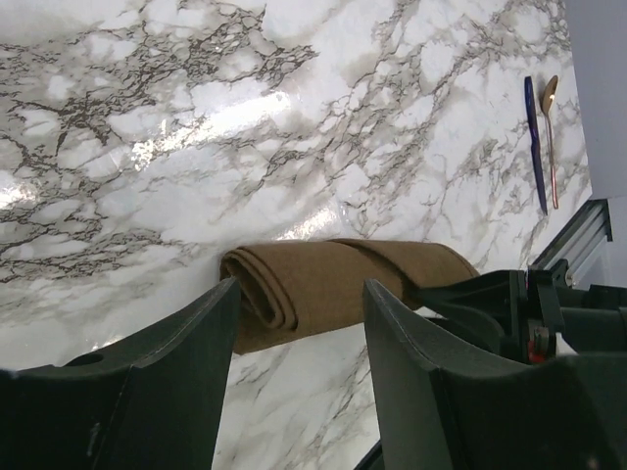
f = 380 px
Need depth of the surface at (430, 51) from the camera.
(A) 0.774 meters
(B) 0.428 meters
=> (B) 0.428 meters
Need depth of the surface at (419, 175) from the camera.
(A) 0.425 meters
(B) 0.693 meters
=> (A) 0.425 meters
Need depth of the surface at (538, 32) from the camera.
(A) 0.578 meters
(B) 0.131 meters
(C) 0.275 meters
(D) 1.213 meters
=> (A) 0.578 meters
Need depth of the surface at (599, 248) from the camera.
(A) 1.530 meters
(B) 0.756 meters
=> (B) 0.756 meters
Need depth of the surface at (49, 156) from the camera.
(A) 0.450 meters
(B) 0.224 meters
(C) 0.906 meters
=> (B) 0.224 meters
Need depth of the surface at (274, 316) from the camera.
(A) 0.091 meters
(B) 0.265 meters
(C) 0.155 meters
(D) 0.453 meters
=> (B) 0.265 meters
